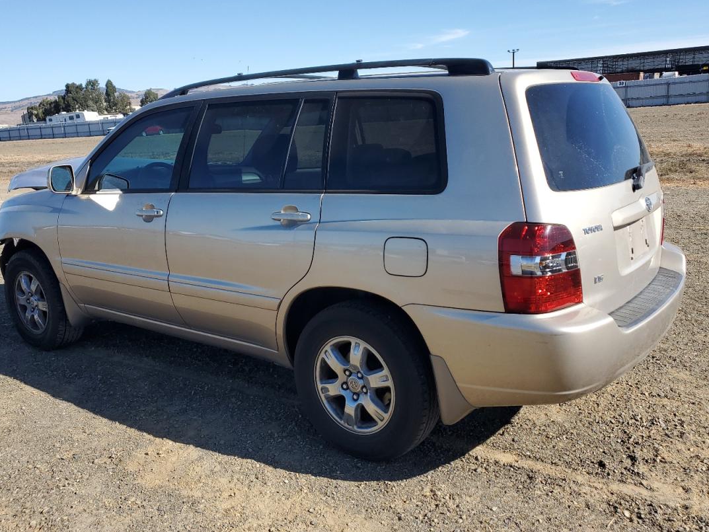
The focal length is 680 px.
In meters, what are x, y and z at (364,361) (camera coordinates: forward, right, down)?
(3.38, 0.05, 0.47)

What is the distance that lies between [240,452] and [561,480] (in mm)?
1627

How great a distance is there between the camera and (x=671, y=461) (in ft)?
10.9

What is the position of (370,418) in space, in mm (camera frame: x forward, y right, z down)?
(3505, 81, 780)

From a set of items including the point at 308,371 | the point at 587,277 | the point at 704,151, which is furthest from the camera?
the point at 704,151

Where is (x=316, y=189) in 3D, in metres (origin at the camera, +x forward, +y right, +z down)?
(3.58, -0.20, -0.40)

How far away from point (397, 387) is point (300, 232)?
93 cm

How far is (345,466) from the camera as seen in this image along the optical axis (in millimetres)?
3475

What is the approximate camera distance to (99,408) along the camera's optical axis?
4.21m

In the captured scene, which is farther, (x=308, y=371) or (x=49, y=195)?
(x=49, y=195)

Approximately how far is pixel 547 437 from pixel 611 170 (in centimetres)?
142

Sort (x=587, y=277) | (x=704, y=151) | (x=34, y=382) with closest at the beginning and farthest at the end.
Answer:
(x=587, y=277)
(x=34, y=382)
(x=704, y=151)

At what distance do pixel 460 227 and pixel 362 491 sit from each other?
1331 millimetres

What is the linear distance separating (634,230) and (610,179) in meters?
0.31

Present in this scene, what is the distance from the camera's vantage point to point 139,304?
451cm

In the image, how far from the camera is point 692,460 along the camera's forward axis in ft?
10.9

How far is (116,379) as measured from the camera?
4.67 metres

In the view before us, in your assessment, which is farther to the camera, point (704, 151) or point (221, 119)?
point (704, 151)

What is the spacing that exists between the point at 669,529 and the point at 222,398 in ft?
8.53

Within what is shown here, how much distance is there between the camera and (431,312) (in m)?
3.08

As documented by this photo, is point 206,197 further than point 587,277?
Yes

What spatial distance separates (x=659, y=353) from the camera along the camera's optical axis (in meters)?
4.62

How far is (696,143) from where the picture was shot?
19098 millimetres
